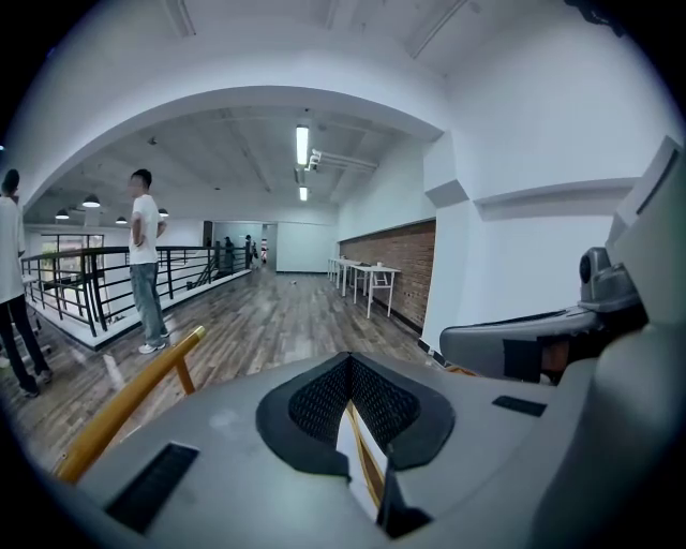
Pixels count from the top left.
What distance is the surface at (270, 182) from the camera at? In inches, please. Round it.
184 inches.

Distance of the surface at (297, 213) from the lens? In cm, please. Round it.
Approximately 544 centimeters.

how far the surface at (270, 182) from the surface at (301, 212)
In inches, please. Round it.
approx 58 inches

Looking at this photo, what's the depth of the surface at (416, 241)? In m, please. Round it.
It's 2.09 meters away.

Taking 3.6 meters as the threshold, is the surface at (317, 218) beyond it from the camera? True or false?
true

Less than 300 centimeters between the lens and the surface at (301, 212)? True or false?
false

